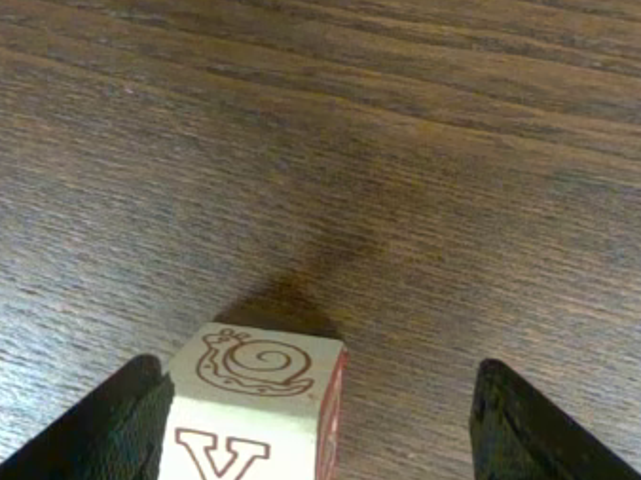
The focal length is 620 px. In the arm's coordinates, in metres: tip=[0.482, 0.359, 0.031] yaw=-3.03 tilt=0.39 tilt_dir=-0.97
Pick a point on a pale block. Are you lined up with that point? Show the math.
Pale block: at (255, 414)
Spot straight below the gripper: (347, 313)
Error right in the picture ≈ -0.011 m
Error up in the picture ≈ -0.008 m
Picture right, in the arm's axes = (cos(yaw), sin(yaw)) = (cos(-3.03), sin(-3.03)) = (-0.994, -0.111)
Picture up, in the arm's axes = (-sin(yaw), cos(yaw)) = (0.111, -0.994)
Move = error right × picture right + error up × picture up = -0.011 × (-0.994, -0.111) + (-0.008) × (0.111, -0.994) = (0.010, 0.009) m
Target = tip + move = (0.482, 0.359) + (0.010, 0.009) = (0.492, 0.368) m
Distance to move = √(0.010² + 0.009²) = 0.013 m
Lined up (within 0.02 m)? 0.013 < 0.02, so yes
